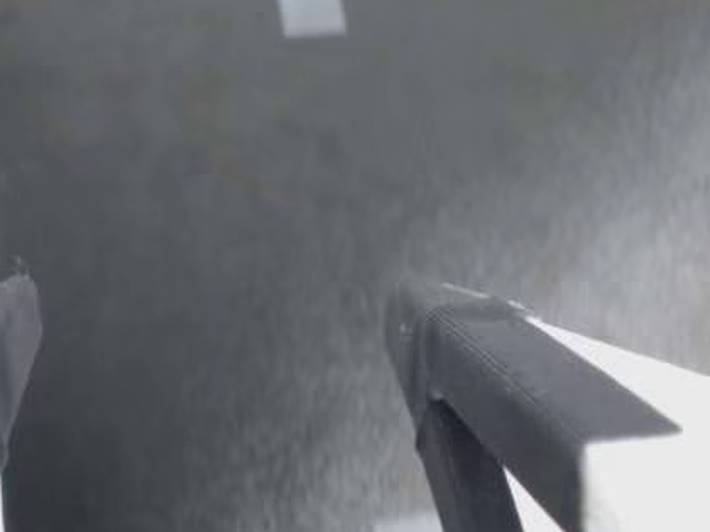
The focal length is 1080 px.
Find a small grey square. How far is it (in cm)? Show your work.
Location: (311, 5)
Opposite edges: (279, 9), (342, 4)
Size in pixels = √((342 − 279)² + (9 − 4)²) = 63 px
Actual size ≈ 1.9 cm
Distance from the camera = focal length × actual size / size in pixels = 1080 × 1.9 / 63 = 32.6 cm
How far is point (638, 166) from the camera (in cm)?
30.5
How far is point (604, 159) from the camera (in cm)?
30.6
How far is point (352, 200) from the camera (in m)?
0.30
